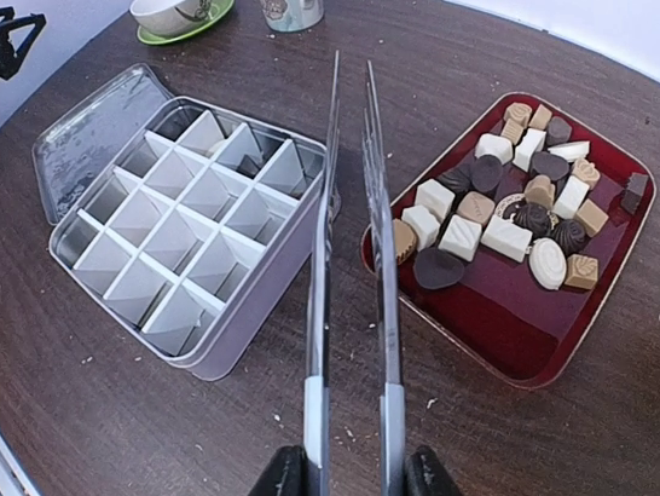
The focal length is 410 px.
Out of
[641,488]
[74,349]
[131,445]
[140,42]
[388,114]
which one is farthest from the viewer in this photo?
[140,42]

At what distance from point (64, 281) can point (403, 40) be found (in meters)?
0.44

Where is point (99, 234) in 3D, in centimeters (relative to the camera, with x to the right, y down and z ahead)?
(-18.0, -1.0, 28.6)

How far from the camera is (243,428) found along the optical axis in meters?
0.26

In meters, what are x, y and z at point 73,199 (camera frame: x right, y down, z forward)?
(-0.275, -0.051, 0.378)

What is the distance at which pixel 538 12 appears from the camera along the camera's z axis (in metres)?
0.42

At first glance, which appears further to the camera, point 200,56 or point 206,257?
point 200,56

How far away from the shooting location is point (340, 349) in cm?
27.5

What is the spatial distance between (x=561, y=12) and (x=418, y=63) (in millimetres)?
218

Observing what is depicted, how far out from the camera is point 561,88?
0.37 meters

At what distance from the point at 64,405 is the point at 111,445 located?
0.200ft

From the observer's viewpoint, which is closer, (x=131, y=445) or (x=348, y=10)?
(x=131, y=445)

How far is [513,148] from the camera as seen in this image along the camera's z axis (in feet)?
1.07

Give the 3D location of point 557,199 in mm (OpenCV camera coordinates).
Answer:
(184, -39, 295)

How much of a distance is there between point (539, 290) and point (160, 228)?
0.921 ft

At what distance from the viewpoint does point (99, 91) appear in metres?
0.45

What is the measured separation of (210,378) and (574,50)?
1.709 feet

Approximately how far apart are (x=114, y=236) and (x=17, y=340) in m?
0.17

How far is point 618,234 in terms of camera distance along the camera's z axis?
0.921 feet

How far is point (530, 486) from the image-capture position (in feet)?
0.69

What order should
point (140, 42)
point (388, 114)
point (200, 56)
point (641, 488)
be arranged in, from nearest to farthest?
point (641, 488)
point (388, 114)
point (200, 56)
point (140, 42)

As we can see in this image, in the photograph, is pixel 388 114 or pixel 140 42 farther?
pixel 140 42

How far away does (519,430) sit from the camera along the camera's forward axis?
230 millimetres
